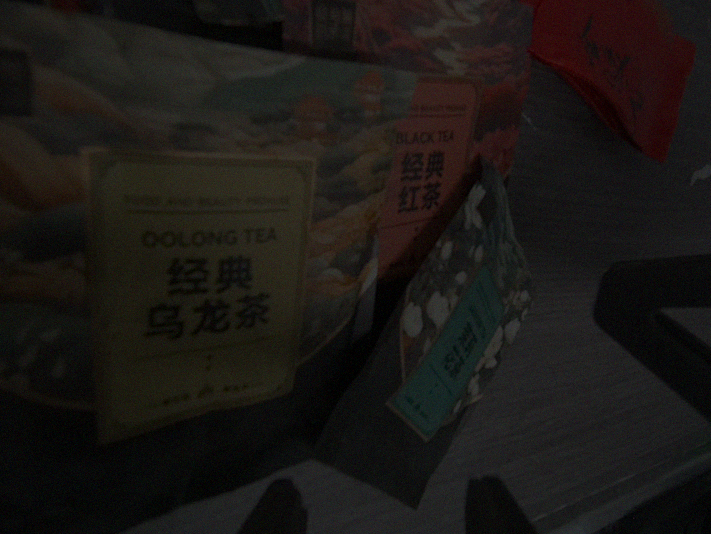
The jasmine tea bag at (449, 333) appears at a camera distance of 13 centimeters.
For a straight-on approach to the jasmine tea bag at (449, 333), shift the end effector 2 centimeters to the right and 1 centimeter up.
